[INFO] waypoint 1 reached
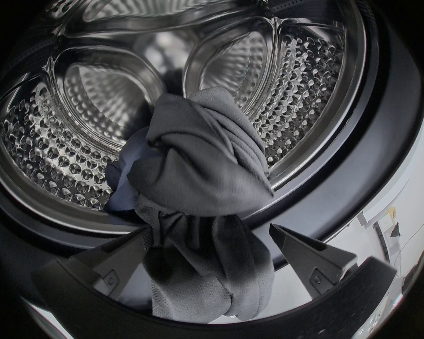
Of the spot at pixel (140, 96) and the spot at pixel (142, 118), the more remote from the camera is the spot at pixel (142, 118).
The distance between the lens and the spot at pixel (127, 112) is 186 millimeters.
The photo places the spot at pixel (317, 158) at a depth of 77 millimeters.
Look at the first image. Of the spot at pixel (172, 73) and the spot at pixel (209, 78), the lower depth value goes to the spot at pixel (172, 73).
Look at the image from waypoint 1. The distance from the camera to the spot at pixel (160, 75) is 151 millimeters.
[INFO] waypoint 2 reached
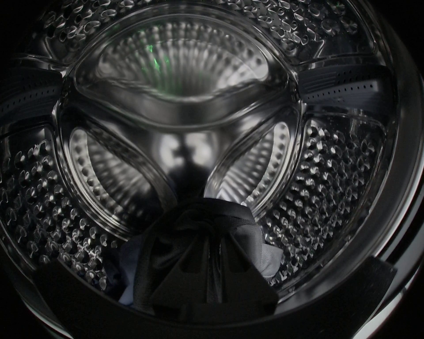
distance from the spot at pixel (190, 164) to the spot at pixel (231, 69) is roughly 157 millimeters
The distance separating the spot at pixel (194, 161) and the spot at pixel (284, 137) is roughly 199 millimeters.
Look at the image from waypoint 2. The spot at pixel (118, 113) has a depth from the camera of 118 millimeters.
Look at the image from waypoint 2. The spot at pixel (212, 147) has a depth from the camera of 155 millimeters.
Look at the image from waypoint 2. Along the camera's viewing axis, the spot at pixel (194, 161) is 160 millimeters out.
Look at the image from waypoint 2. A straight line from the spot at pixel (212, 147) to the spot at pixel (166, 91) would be 97 millimeters long.
